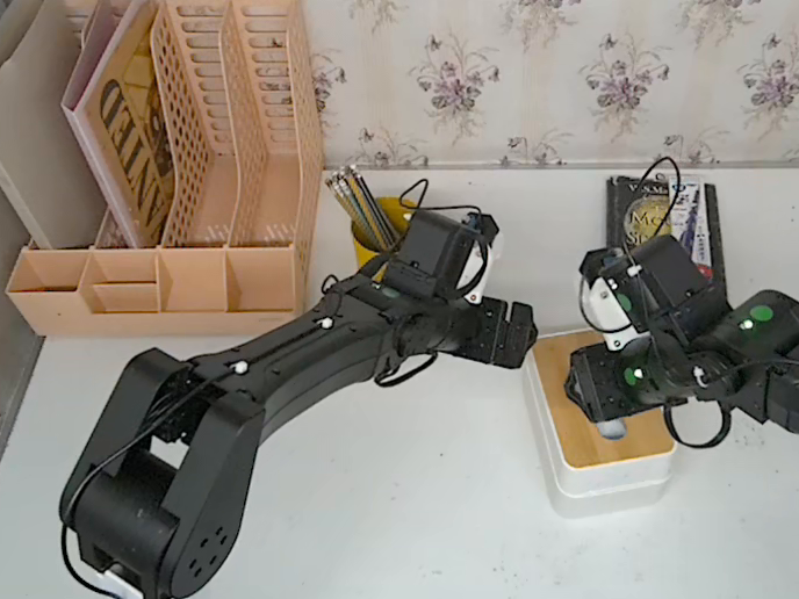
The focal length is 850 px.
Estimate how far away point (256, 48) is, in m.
1.10
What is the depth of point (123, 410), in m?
0.52
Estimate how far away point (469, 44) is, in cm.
112.5
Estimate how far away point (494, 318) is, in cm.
84.2
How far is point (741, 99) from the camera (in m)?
1.20
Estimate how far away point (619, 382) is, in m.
0.72
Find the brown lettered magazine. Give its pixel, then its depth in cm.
(126, 95), 95.4 cm
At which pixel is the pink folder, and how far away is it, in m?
(110, 17), 1.037 m
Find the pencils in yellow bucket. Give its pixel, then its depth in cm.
(359, 204), 98.8 cm
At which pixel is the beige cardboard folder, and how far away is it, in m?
(13, 88), 0.888 m
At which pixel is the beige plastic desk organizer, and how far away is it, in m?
(206, 109), 1.170 m
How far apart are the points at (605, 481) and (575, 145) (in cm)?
55.1
